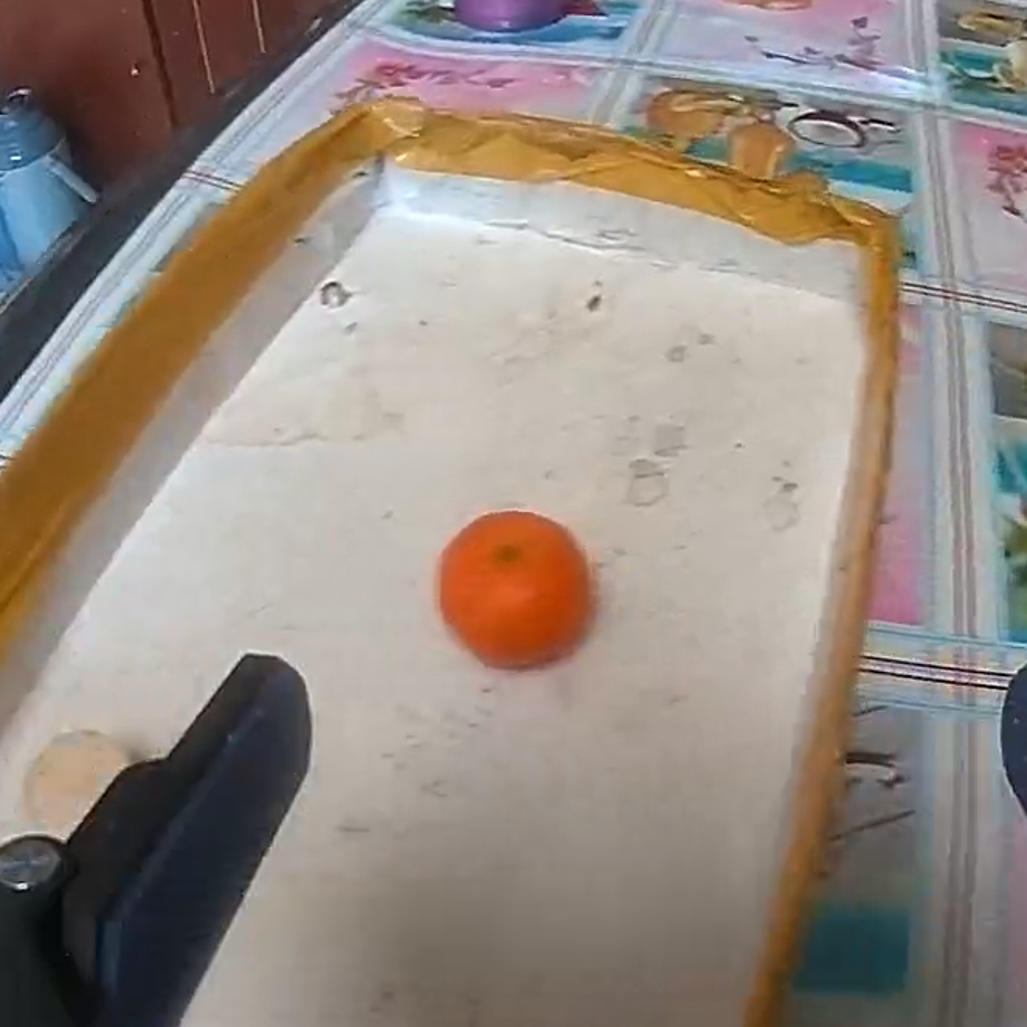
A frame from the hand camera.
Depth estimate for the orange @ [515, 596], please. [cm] I'd say 19.8 cm.
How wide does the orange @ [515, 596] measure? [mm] 34 mm, roughly.
